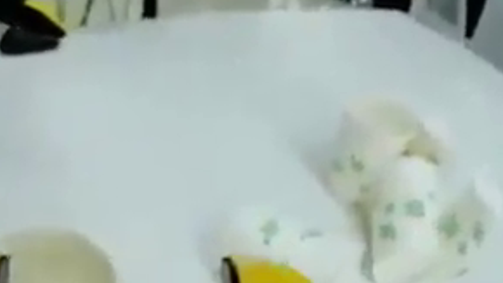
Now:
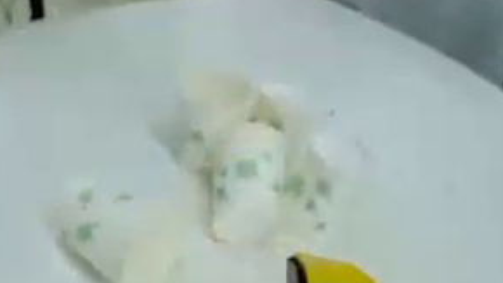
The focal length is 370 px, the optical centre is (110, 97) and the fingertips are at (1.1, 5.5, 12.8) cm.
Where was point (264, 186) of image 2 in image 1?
[429, 227]
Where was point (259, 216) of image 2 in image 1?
[421, 258]
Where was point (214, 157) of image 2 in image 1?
[372, 190]
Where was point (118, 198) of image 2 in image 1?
[306, 234]
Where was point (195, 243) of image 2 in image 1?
out of view
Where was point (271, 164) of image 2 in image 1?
[433, 203]
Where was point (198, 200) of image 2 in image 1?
[355, 236]
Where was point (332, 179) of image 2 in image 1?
[486, 224]
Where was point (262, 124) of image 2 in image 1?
[421, 160]
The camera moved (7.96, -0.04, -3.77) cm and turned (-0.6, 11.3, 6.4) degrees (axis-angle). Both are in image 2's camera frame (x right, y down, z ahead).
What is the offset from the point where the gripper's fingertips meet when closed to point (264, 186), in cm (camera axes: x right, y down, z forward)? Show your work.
In image 1: (429, 227)
Lens distortion: too large to triangulate
Depth: about 25.5 cm
Right of the camera: about 11.6 cm
Down from the camera: about 6.7 cm
Offset = (right, down, depth) - fingertips = (11.6, 6.7, 25.5) - (1.1, 5.5, 12.8) = (10.5, 1.2, 12.7) cm
If I closed now, would that point be between the fingertips? no
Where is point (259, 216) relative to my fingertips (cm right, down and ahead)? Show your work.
In image 1: (421, 258)
Lens distortion: too large to triangulate
Depth: about 25.0 cm
Right of the camera: about 11.1 cm
Down from the camera: about 8.8 cm
Offset = (right, down, depth) - fingertips = (11.1, 8.8, 25.0) - (1.1, 5.5, 12.8) = (10.0, 3.3, 12.2) cm
If I closed now, would that point be between the fingertips? no
